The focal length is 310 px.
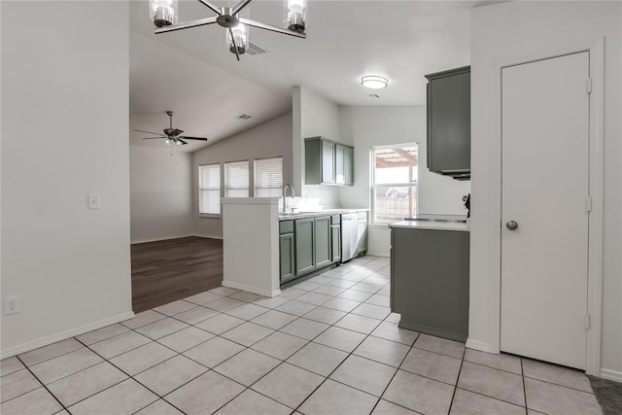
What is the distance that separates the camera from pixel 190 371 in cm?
203

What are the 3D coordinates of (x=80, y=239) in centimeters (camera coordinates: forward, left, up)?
(262, 194, -27)

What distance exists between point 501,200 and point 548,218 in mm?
293

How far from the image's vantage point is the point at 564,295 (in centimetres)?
205

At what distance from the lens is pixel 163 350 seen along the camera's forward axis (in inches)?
91.0

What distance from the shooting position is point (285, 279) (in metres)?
3.80

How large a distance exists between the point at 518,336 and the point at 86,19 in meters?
4.20

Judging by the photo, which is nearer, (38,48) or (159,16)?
(159,16)

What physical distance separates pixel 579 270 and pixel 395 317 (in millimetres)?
1454

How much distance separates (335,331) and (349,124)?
4342 mm

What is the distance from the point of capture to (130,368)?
206cm

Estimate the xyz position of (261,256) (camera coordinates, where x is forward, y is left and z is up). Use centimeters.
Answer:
(359, 57, -56)

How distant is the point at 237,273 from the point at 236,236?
0.46 m

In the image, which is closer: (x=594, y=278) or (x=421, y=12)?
(x=594, y=278)

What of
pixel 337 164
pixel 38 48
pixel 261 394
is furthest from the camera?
pixel 337 164

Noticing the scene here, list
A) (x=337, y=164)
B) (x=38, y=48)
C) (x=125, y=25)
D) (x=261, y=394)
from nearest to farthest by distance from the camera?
(x=261, y=394) < (x=38, y=48) < (x=125, y=25) < (x=337, y=164)

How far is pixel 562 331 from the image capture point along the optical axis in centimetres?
206

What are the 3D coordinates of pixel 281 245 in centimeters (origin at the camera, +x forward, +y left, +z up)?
(372, 35, -45)

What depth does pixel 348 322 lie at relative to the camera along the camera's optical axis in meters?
2.82

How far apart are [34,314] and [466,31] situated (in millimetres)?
4224

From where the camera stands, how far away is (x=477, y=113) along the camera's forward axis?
7.58 feet

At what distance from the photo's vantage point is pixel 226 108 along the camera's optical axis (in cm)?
623

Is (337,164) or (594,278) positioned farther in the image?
(337,164)
